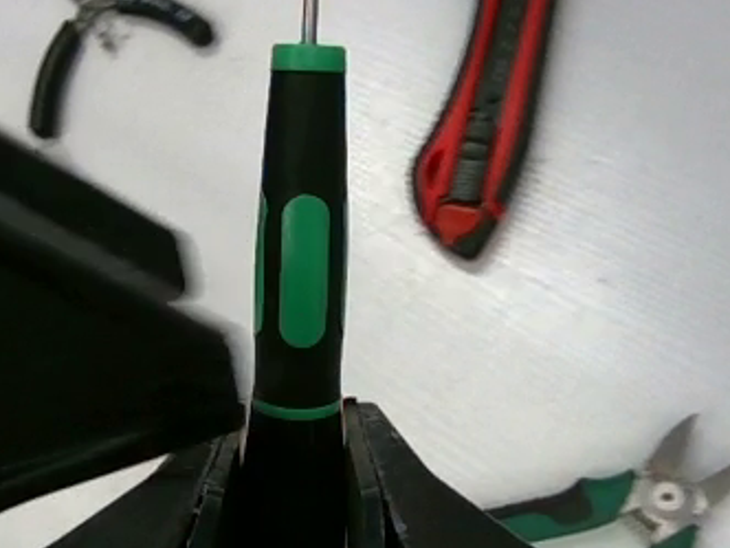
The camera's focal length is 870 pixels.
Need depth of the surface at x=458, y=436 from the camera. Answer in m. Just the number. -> 0.319
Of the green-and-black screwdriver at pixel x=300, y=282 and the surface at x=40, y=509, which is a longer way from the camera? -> surface at x=40, y=509
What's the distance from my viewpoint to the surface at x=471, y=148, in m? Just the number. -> 0.325
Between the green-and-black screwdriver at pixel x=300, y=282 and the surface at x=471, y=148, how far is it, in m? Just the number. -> 0.218
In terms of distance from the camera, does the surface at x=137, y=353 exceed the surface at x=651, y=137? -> no
